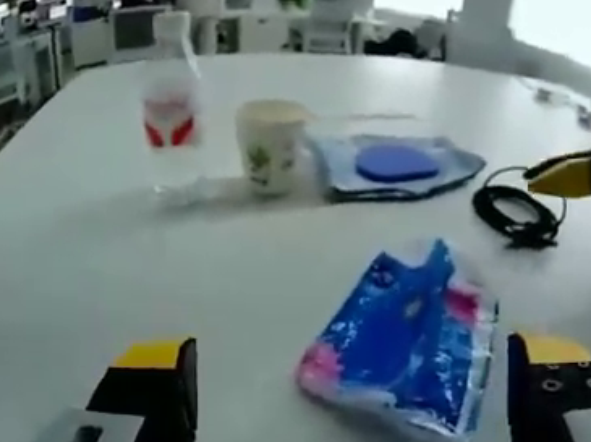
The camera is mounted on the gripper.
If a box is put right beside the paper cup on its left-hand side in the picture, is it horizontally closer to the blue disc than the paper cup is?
no
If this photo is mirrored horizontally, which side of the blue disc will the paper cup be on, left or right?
right
